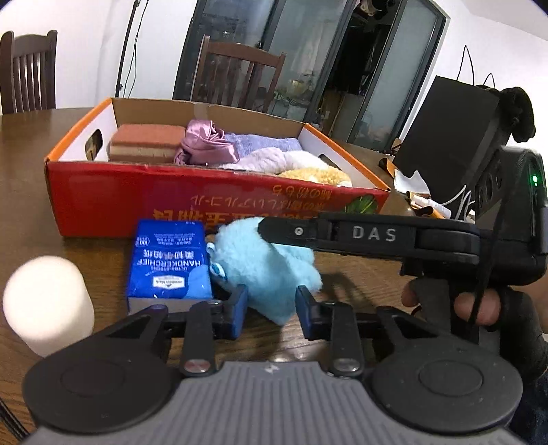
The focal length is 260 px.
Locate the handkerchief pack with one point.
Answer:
[170, 264]

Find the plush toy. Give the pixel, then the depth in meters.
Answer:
[264, 264], 0.162 meters

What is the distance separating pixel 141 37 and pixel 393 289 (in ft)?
6.218

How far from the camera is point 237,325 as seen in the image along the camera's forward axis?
0.338ft

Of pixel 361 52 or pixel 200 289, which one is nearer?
pixel 200 289

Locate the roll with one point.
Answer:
[48, 305]

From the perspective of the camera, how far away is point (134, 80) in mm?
1343

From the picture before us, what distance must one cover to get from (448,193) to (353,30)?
2658 millimetres

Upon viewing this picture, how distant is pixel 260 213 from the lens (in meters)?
0.218

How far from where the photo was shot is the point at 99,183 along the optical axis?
15.0 centimetres

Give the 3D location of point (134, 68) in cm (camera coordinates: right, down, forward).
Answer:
(-93.0, -108.2, 128.1)

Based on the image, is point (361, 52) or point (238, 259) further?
point (361, 52)

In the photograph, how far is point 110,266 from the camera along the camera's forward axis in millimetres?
164

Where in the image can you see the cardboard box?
(113, 202)

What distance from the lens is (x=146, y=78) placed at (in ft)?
4.514

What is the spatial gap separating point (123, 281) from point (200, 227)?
0.072 m

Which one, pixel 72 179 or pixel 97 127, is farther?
pixel 97 127

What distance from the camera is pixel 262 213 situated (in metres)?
0.218

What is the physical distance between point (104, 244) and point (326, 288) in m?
0.193

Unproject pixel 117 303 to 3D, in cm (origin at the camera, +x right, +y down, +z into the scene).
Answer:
(-10.3, 4.9, 14.4)

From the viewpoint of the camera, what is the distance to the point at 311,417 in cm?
4.2

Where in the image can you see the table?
(31, 192)

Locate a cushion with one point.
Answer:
[147, 142]
